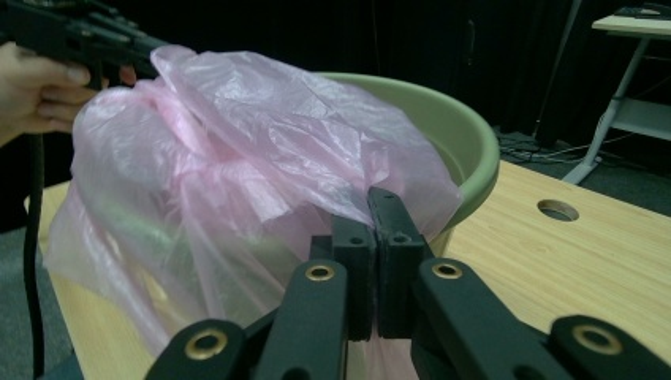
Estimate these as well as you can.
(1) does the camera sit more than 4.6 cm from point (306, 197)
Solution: Yes.
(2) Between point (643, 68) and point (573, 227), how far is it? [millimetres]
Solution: 1764 mm.
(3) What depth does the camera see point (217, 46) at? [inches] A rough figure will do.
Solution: 49 in.
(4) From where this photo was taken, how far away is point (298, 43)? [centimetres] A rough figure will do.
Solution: 147 cm.
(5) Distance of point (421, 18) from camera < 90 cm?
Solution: No.
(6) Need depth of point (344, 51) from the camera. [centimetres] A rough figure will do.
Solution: 156 cm.
